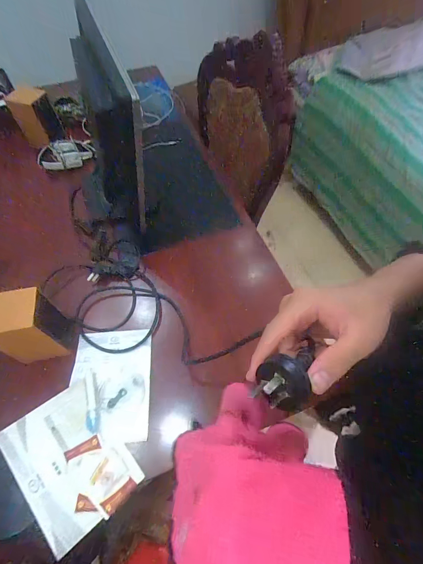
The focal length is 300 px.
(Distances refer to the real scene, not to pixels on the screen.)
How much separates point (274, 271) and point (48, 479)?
0.58 m

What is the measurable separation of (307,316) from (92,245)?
23.27 inches

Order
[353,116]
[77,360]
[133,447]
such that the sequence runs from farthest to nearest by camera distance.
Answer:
1. [353,116]
2. [77,360]
3. [133,447]

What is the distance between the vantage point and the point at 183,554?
185 mm

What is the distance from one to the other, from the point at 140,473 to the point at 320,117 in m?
1.32

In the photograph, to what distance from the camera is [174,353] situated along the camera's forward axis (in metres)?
0.60

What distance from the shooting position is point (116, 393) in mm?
558

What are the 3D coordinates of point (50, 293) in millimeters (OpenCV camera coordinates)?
(-355, 26, 657)

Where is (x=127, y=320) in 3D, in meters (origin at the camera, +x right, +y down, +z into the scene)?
(-0.182, 0.084, 0.646)

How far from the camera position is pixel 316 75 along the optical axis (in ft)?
4.14

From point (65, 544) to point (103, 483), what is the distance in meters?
0.09

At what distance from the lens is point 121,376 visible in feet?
1.88

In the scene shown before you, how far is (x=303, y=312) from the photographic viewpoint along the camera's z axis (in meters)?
0.27

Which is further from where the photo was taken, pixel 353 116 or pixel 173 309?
pixel 353 116

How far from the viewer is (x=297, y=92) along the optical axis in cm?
128.7

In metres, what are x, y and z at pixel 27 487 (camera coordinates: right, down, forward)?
(-0.290, 0.323, 0.468)

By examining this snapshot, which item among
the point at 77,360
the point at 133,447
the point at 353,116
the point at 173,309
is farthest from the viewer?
the point at 353,116

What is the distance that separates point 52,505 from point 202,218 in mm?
601

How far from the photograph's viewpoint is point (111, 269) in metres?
0.69

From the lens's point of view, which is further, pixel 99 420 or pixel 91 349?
pixel 91 349

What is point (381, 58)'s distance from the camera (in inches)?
46.94

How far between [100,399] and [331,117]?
4.178 feet

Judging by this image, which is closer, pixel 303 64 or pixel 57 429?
pixel 57 429
